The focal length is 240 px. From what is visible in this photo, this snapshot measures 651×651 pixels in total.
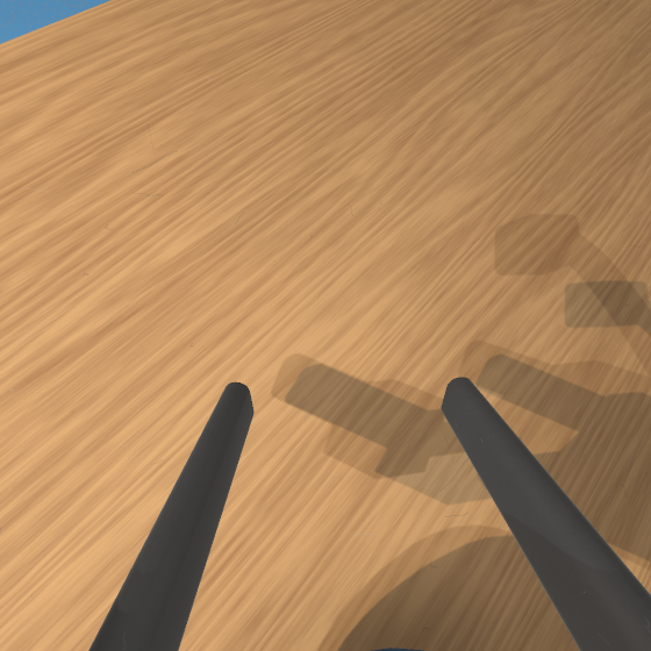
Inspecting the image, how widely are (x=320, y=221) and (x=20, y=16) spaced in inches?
64.94

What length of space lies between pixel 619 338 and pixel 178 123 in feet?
1.097

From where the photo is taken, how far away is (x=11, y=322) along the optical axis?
11.7cm

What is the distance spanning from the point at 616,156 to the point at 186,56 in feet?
1.147

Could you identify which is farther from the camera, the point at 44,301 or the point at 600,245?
the point at 600,245

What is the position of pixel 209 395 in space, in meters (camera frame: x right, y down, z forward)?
(-0.060, 0.037, 0.125)

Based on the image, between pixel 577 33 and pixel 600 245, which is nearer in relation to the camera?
pixel 600 245

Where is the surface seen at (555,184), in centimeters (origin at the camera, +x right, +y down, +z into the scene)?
(18.3, -11.3, 19.1)

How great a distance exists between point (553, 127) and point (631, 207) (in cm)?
9.4

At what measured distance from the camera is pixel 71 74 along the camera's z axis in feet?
0.467

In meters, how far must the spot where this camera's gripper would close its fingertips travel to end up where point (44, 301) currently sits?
0.157

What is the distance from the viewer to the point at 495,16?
0.704 feet

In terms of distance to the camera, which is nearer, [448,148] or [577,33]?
[448,148]

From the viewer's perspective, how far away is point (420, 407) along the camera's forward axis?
0.467 feet

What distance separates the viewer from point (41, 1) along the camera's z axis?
87.6cm

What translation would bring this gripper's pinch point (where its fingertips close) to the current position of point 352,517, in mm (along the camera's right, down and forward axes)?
(4, 69, 20)

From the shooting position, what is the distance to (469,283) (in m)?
0.163

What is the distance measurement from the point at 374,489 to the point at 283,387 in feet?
0.245

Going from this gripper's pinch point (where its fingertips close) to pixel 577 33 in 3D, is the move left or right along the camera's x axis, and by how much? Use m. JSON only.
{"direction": "right", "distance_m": 0.231}

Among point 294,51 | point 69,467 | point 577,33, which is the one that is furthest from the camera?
point 577,33

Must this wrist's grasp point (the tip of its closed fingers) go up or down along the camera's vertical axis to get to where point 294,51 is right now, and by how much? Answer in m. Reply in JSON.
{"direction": "up", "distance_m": 0.228}

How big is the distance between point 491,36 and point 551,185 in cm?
14.6

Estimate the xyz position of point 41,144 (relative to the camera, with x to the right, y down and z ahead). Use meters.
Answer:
(-0.157, -0.100, 0.133)

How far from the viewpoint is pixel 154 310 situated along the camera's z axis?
12.8 centimetres

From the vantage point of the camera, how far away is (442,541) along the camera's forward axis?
0.132 metres

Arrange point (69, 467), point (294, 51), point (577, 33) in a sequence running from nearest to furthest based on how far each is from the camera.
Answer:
point (69, 467)
point (294, 51)
point (577, 33)

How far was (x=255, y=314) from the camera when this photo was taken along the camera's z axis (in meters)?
0.136
